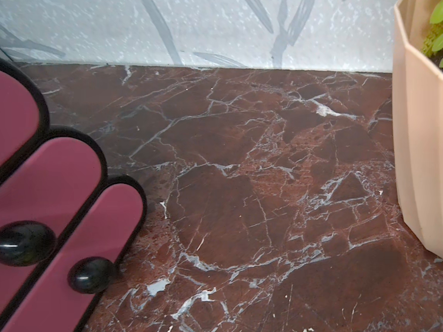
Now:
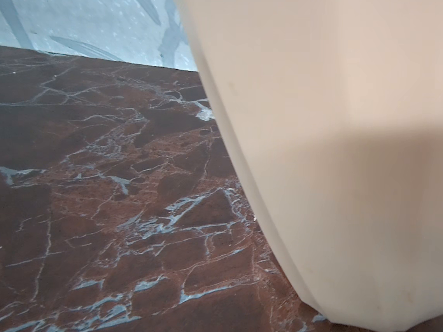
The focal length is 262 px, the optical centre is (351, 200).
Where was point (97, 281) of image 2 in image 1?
[299, 235]
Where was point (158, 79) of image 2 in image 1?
[279, 81]
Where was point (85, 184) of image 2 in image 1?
[267, 173]
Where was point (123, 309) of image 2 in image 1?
[320, 252]
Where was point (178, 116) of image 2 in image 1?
[304, 114]
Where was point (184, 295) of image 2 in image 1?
[351, 244]
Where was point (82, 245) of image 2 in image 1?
[282, 214]
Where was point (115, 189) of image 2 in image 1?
[285, 175]
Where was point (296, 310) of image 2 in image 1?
[422, 254]
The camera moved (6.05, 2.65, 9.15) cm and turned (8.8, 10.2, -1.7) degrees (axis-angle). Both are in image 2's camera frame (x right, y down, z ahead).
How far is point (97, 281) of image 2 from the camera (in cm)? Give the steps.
Match in image 1: (299, 235)
Lens distortion: small, but non-square pixels can throw off triangulation
Depth: about 17.4 cm
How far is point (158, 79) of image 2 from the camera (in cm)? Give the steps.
Match in image 1: (279, 81)
Lens distortion: small, but non-square pixels can throw off triangulation
Depth: about 35.2 cm
